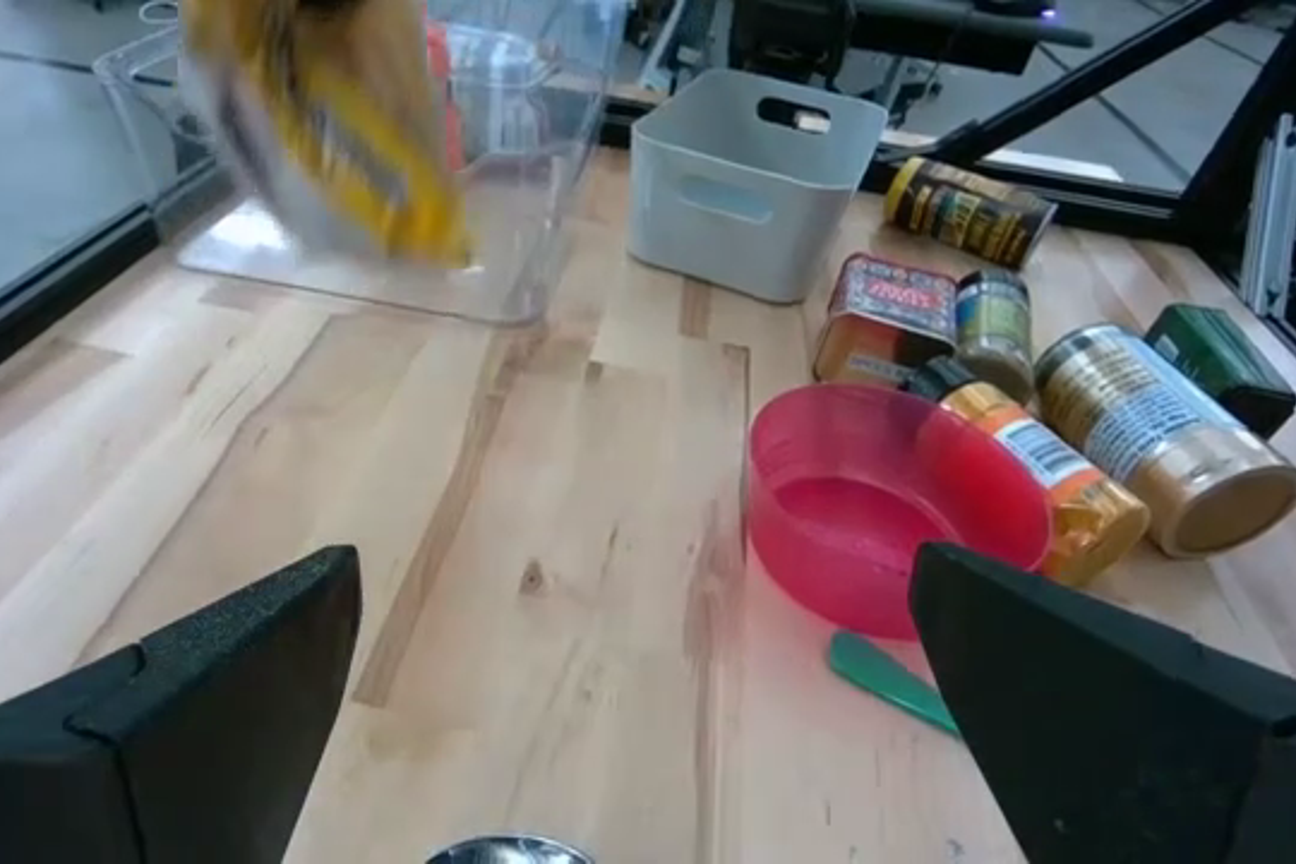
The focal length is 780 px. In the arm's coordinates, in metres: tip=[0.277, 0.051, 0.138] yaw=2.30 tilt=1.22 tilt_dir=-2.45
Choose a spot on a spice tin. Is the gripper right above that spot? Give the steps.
Spice tin: at (1215, 483)
Spot straight below the gripper: below the picture
Offset right in the picture ≈ 0.267 m
Offset up in the picture ≈ 0.158 m
Picture right, in the arm's axes = (cos(yaw), sin(yaw)) = (cos(2.30), sin(2.30)) = (-0.666, 0.746)
Picture up, in the arm's axes = (-sin(yaw), cos(yaw)) = (-0.746, -0.666)
Move = offset right * picture right + offset up * picture up = 0.267 * (-0.666, 0.746) + 0.158 * (-0.746, -0.666) = (-0.296, 0.094) m
Goal = tip + move = (0.277, 0.051) + (-0.296, 0.094) = (-0.019, 0.145) m
Distance to move = sqrt((-0.296)^2 + 0.094^2) = 0.311 m
Lined up (within 0.02 m)? 0.311 >= 0.02, so no
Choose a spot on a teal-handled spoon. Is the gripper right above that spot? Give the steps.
Teal-handled spoon: at (862, 663)
Spot straight below the gripper: below the picture
Offset right in the picture ≈ 0.112 m
Offset up in the picture ≈ 0.093 m
Picture right, in the arm's axes = (cos(yaw), sin(yaw)) = (cos(2.30), sin(2.30)) = (-0.666, 0.746)
Picture up, in the arm's axes = (-sin(yaw), cos(yaw)) = (-0.746, -0.666)
Move = offset right * picture right + offset up * picture up = 0.112 * (-0.666, 0.746) + 0.093 * (-0.746, -0.666) = (-0.144, 0.022) m
Goal = tip + move = (0.277, 0.051) + (-0.144, 0.022) = (0.133, 0.073) m
Distance to move = sqrt((-0.144)^2 + 0.022^2) = 0.146 m
Lined up (within 0.02 m)? 0.146 >= 0.02, so no
